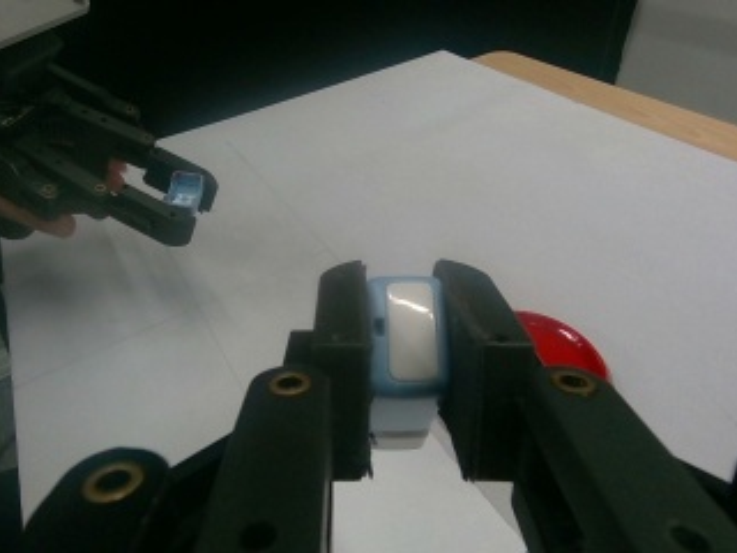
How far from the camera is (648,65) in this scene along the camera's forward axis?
1.614 metres

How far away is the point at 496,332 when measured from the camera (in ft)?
0.255

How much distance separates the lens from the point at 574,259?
0.313 meters

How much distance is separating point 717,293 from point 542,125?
219 mm

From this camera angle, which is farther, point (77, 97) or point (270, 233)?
point (270, 233)

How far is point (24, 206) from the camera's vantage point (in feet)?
0.762

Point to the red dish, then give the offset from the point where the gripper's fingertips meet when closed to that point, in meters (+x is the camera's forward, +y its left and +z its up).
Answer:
[563, 342], offset (0.136, -0.090, -0.024)

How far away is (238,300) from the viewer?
307mm

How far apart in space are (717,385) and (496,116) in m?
0.303

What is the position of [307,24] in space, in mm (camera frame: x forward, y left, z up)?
(741, 91, 376)

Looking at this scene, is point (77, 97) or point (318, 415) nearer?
point (318, 415)

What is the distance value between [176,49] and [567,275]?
1.941 ft

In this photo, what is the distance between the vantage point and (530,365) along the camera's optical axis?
0.249 ft

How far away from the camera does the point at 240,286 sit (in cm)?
31.6

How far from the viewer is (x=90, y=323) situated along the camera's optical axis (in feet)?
0.984

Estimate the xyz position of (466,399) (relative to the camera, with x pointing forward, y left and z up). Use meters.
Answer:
(0.080, -0.016, -0.020)

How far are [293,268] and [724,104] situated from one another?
1.688 metres

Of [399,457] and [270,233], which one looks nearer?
[399,457]
